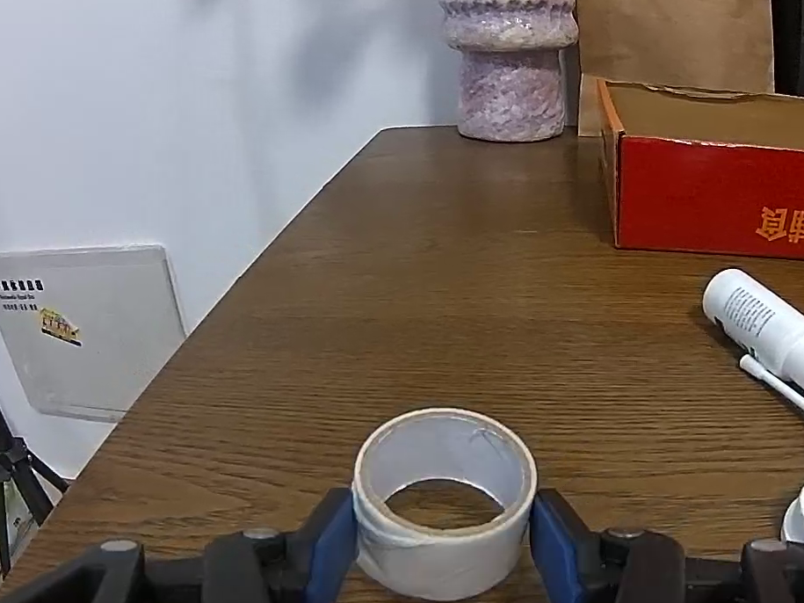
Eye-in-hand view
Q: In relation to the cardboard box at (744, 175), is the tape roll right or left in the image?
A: Left
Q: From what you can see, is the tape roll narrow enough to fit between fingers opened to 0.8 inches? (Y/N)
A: N
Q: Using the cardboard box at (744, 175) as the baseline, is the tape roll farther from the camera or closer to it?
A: Closer
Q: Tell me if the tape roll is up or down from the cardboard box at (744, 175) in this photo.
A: Down
